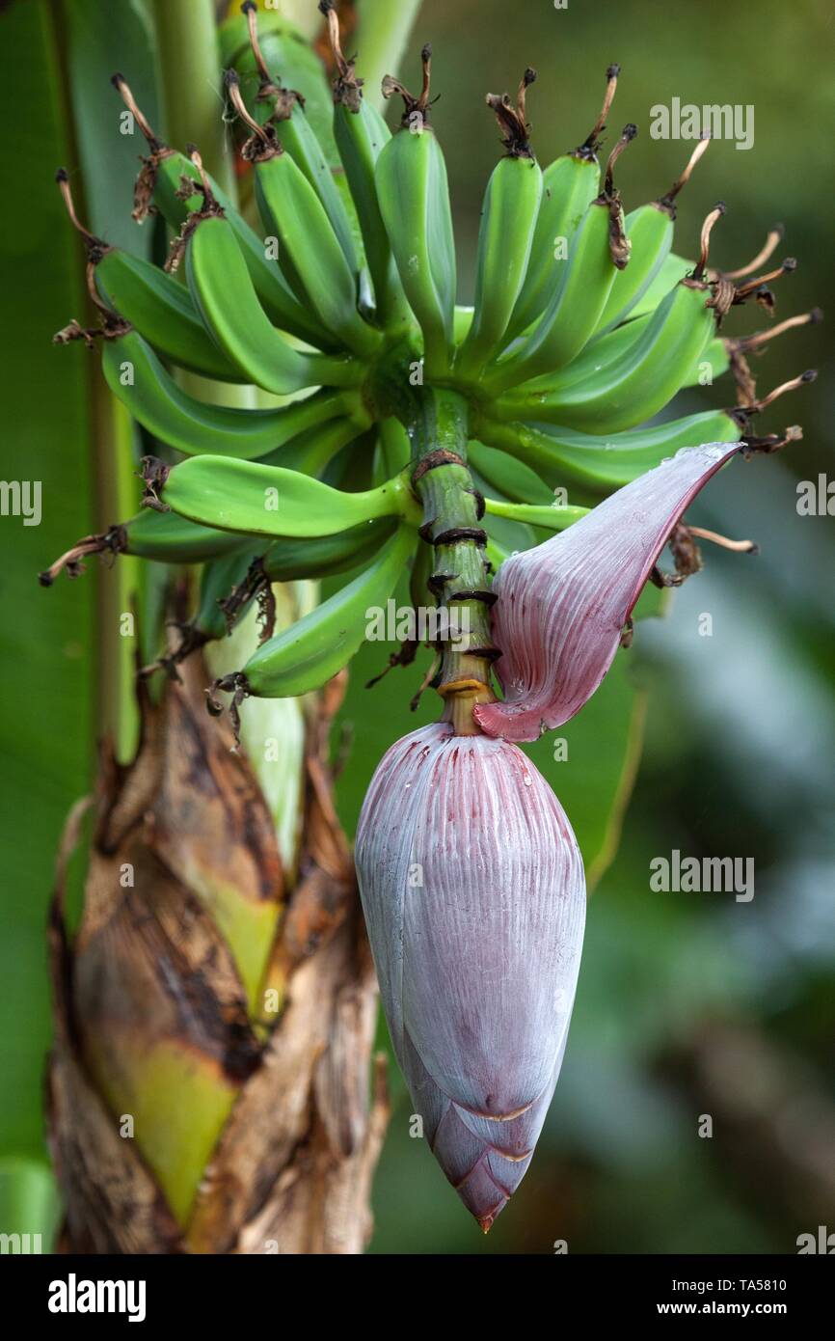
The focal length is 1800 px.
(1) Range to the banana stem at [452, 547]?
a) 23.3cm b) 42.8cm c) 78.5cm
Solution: c)
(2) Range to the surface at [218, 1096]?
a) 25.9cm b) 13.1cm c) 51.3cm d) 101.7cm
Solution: d)
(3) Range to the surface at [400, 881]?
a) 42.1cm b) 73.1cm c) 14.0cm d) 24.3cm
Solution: b)
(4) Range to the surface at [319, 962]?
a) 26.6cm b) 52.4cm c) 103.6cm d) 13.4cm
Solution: c)
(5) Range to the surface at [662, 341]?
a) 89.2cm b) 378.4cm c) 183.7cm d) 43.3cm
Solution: a)
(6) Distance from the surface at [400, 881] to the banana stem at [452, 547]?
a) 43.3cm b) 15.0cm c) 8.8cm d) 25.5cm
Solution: b)
